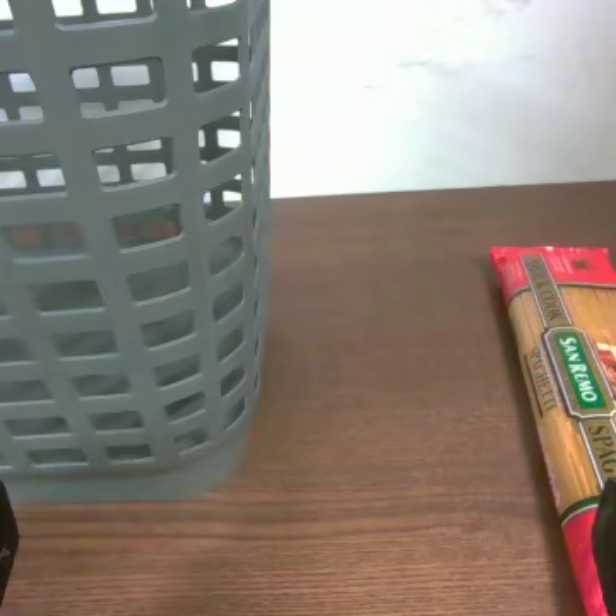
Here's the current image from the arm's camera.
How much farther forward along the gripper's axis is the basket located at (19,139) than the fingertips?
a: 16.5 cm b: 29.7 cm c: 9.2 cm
c
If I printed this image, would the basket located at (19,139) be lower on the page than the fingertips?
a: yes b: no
b
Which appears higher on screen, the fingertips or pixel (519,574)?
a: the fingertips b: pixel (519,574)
a
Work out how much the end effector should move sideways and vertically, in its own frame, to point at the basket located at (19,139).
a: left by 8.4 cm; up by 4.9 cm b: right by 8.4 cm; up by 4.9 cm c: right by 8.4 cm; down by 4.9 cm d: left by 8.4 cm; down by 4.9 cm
a
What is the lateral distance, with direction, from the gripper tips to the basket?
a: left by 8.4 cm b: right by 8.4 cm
a
